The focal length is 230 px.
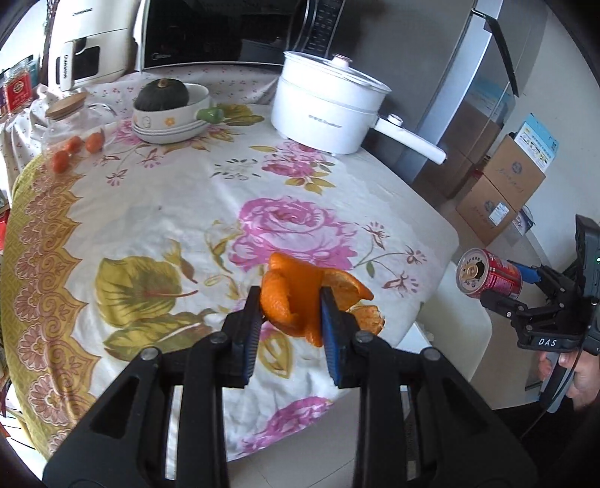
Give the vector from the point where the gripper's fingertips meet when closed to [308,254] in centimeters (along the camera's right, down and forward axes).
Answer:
(2.2, -1.3, 14.5)

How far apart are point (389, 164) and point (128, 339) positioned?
710 mm

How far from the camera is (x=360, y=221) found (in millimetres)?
341

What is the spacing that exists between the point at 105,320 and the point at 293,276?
0.660 feet

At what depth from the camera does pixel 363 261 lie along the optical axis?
0.953ft

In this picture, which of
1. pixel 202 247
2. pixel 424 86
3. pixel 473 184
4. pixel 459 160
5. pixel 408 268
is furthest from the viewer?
pixel 473 184

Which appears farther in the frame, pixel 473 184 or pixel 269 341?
pixel 473 184

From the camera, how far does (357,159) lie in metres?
0.478

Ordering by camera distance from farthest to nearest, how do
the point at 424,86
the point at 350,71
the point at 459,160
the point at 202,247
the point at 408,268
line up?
the point at 459,160, the point at 424,86, the point at 350,71, the point at 408,268, the point at 202,247

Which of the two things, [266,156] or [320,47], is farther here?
[320,47]

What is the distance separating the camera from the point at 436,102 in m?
0.420

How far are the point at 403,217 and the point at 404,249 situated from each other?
8.1 cm

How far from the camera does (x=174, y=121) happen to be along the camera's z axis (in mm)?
312

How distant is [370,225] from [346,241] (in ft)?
0.217

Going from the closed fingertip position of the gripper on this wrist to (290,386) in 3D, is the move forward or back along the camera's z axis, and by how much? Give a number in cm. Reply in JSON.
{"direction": "forward", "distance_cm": 4.8}

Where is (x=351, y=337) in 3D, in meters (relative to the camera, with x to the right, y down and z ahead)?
(0.023, 0.037, 0.077)

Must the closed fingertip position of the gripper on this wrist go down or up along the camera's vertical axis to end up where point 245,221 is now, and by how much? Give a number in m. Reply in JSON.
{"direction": "up", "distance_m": 0.054}

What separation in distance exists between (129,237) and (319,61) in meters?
0.471

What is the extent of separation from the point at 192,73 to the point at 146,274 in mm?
453

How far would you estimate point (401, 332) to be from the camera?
0.232 m

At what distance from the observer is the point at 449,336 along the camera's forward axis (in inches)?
17.26

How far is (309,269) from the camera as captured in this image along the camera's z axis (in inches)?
4.68

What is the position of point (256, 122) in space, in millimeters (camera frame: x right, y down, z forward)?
(-76, -255, 472)

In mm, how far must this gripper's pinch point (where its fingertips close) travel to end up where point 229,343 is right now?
61

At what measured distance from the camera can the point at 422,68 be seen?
406mm

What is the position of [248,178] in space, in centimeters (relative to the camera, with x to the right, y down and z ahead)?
(-6.3, -8.7, 33.9)

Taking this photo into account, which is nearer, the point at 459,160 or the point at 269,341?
the point at 269,341
